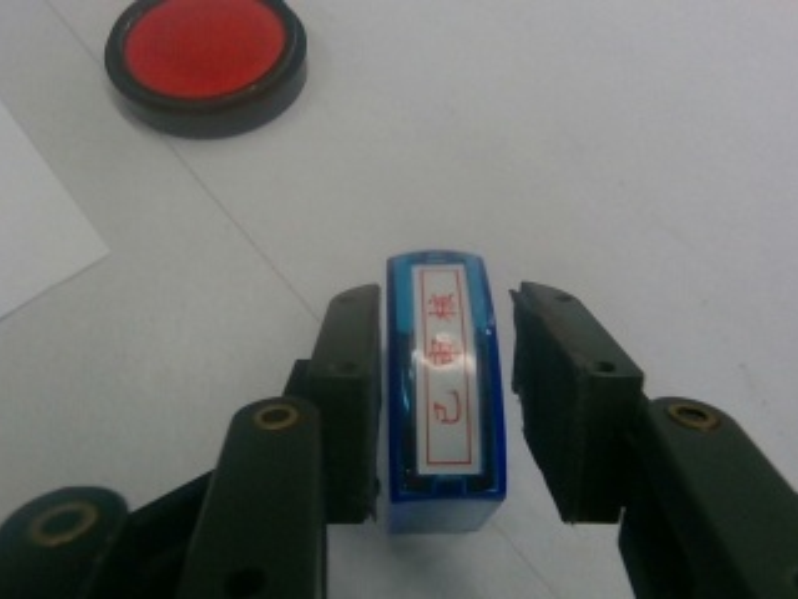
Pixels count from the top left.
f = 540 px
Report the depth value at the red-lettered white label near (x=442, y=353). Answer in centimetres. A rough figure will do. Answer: 8 cm
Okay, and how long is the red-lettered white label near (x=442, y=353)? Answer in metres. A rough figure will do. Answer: 0.03 m
